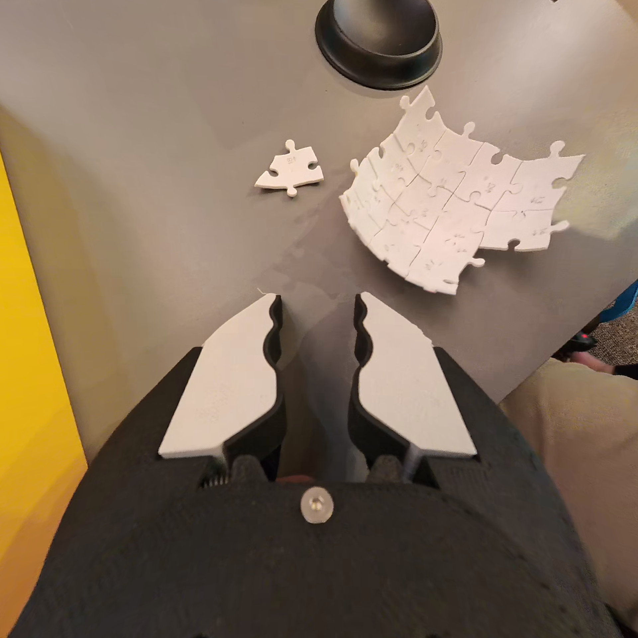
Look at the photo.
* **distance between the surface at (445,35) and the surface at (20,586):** 14 in
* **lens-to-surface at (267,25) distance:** 7 in
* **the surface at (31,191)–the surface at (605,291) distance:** 13 in
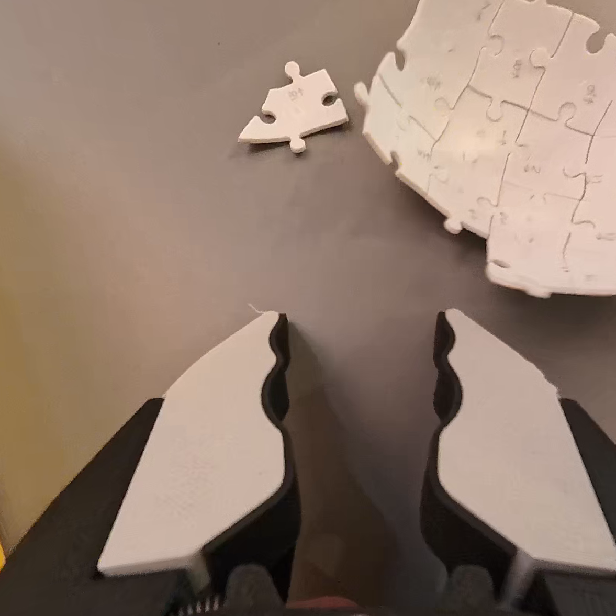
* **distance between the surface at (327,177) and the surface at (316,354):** 3 in
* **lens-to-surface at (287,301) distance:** 6 in
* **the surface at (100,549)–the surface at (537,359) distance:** 5 in
